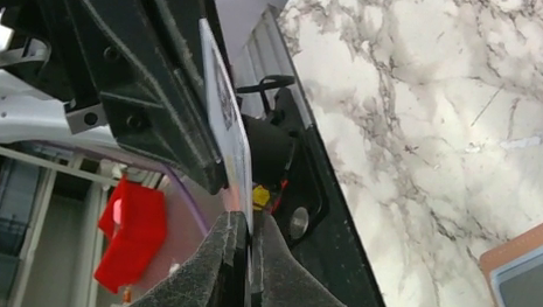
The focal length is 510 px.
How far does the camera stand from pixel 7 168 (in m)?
2.658

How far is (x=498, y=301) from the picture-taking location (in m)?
0.257

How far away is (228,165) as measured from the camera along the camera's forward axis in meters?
0.162

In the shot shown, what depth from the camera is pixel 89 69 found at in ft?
0.672

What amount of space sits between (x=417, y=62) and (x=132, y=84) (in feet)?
0.839

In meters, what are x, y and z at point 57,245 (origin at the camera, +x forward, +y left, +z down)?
(2.616, 1.111, 0.480)

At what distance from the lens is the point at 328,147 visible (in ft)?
1.545

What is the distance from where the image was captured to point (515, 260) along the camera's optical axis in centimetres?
25.9

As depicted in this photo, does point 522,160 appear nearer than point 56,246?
Yes

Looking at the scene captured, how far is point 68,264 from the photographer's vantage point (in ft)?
8.494

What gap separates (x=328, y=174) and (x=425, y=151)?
119 millimetres

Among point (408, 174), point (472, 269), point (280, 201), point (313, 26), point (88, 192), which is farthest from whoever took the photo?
point (88, 192)

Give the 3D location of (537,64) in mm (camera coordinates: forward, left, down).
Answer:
(293, -155, -52)

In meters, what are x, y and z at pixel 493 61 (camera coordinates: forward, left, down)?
(0.324, -0.142, -0.059)

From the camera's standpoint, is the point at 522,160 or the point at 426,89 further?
the point at 426,89

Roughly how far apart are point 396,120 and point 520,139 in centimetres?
11.7

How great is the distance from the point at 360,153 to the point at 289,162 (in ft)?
0.309

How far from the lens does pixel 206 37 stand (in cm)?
17.7

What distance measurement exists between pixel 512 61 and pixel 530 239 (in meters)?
0.116

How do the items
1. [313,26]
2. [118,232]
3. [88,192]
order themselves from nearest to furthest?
1. [313,26]
2. [118,232]
3. [88,192]

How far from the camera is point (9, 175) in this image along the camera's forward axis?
8.681 ft

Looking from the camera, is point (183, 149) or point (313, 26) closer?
point (183, 149)

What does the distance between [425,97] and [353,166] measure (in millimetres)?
89
